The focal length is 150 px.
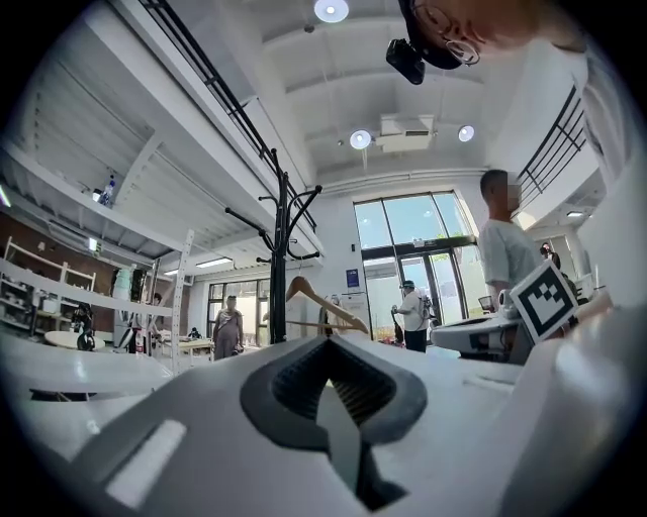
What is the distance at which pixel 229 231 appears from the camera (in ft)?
8.221

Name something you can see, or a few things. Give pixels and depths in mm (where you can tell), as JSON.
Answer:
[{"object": "hanger", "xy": [318, 304]}, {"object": "rack", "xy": [278, 253], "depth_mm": 479}]

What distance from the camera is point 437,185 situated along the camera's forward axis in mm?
3812

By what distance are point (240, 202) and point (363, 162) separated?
3669 mm

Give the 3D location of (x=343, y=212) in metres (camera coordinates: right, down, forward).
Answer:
(0.538, -1.342, 4.326)

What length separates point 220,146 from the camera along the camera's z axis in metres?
1.027

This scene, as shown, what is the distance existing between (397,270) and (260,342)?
165.00 inches

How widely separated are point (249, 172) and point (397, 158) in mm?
4660

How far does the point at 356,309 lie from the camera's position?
3.460 metres

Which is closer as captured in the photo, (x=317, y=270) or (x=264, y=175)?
(x=264, y=175)

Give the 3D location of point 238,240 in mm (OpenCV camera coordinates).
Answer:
(-1558, -316, 2518)

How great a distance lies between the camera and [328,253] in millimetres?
4031

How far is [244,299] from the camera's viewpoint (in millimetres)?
4243

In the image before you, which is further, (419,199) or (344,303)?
(419,199)

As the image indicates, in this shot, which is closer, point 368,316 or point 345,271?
point 368,316

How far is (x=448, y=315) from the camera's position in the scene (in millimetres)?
3063

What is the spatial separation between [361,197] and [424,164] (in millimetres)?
2311

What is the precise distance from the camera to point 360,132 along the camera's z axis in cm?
289.3
